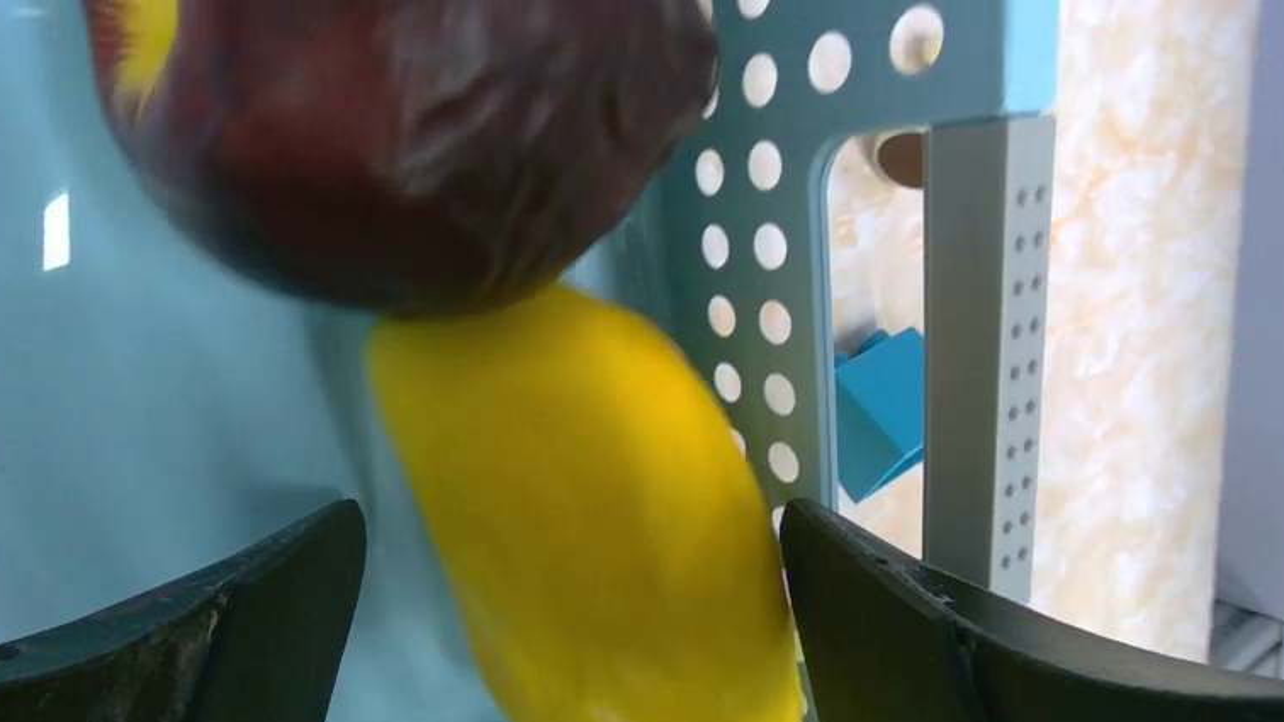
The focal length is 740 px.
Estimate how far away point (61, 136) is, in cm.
11.7
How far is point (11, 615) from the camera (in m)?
0.127
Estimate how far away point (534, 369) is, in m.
0.119
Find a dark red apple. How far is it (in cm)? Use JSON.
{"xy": [396, 148], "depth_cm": 8.5}
